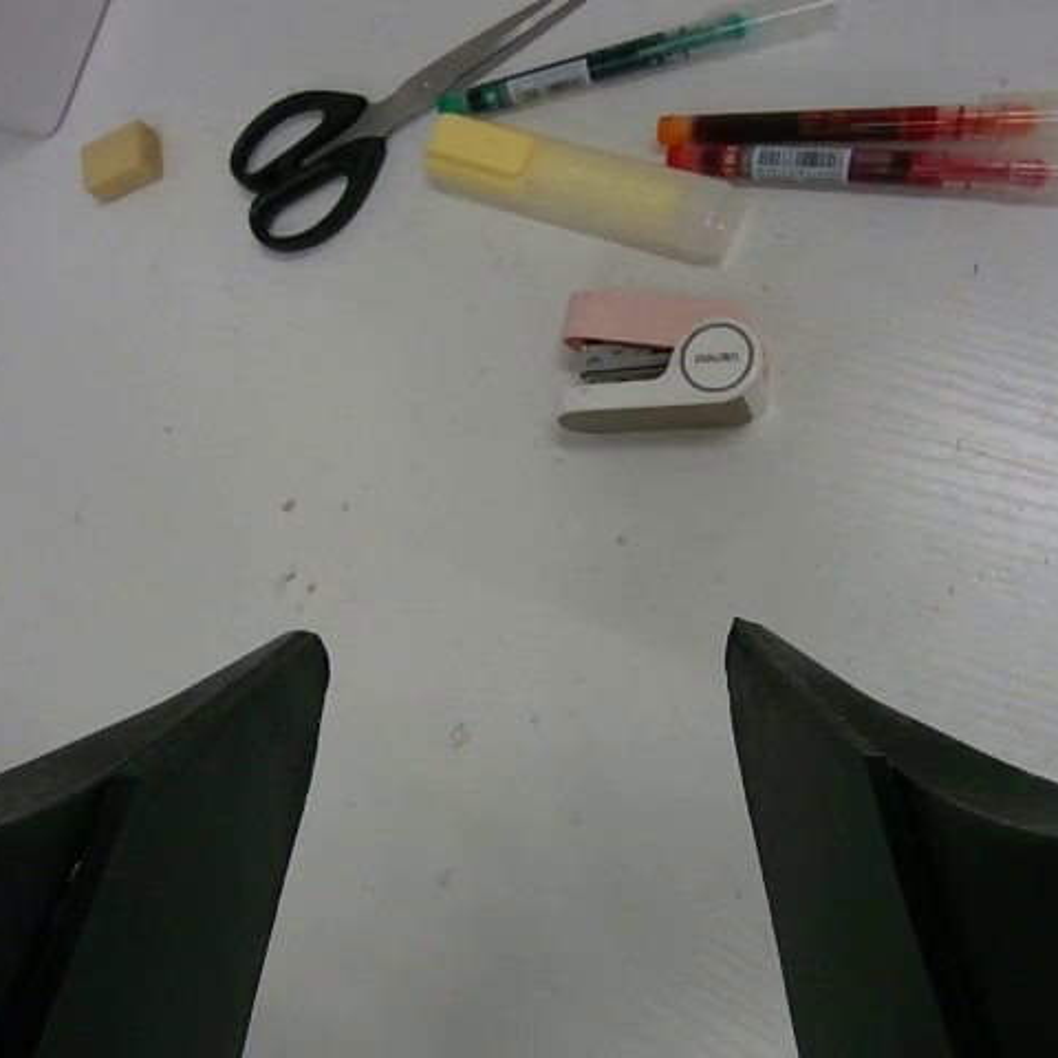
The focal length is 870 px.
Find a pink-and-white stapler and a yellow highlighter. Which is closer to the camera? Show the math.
Pink-and-white stapler: at (662, 375), depth ~ 25.8 cm
Yellow highlighter: at (574, 188), depth ~ 28.8 cm
Compare the depths: 25.8 < 28.8
Closer to the camera: pink-and-white stapler
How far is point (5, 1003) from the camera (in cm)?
6.5
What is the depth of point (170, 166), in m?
0.37
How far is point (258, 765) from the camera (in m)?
0.12
